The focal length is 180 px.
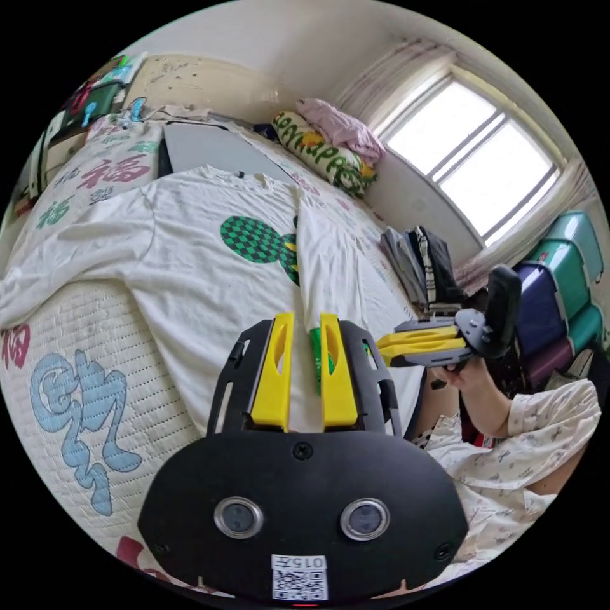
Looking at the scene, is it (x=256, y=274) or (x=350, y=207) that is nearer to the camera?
(x=256, y=274)

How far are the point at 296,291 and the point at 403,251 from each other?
82.6cm

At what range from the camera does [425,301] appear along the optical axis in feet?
2.462

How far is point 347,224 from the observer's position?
0.795 m

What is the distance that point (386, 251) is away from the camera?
3.000 ft

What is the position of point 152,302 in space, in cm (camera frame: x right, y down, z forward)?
(-20.8, -1.1, 18.6)

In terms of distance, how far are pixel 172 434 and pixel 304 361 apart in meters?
0.210

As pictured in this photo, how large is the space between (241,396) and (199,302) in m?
0.205

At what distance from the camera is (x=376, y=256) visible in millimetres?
798

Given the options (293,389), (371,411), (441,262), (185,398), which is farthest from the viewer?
(441,262)

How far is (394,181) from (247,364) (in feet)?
7.001

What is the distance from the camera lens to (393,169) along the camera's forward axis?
137.9 cm

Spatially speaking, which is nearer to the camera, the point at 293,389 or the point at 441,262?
the point at 293,389

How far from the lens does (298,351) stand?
27.6 cm

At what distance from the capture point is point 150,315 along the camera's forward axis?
0.179m

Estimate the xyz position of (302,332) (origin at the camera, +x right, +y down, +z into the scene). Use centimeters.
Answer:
(-0.7, 3.6, 29.8)

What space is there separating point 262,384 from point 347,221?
94.9cm

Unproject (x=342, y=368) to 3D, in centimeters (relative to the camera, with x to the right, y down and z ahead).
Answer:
(1.7, 2.7, 8.0)

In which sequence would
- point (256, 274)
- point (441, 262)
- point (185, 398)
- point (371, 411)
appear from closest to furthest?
point (371, 411)
point (185, 398)
point (256, 274)
point (441, 262)

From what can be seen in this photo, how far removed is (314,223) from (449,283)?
2.504 feet

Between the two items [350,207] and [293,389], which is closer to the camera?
[293,389]

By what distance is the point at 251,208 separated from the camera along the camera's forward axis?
39.7 centimetres

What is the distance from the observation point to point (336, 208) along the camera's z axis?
87.7 centimetres
